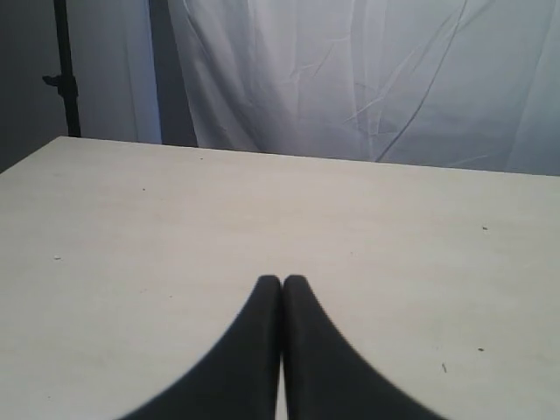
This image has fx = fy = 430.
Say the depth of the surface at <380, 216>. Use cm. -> It's roughly 53.4 cm from the lens.
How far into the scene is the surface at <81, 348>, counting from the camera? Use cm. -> Around 33.8 cm.
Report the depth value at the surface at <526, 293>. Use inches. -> Somewhere near 16.5 in.
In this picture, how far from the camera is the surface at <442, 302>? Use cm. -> 40.3 cm from the camera.
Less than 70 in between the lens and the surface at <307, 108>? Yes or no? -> yes
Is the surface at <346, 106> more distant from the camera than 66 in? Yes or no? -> no
